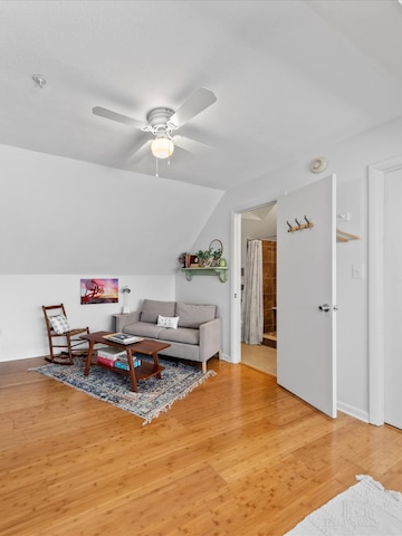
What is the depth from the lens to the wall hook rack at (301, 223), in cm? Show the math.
Edge pixels: (286, 229), (313, 224)
Real size across the line of sight: about 27.9 cm
Apparent size = sqrt((313 - 286)^2 + (229 - 224)^2) = 27 px
Focal length: about 290 px
Depth = focal length * real size / apparent size = 290 * 27.9 / 27 = 299.7 cm
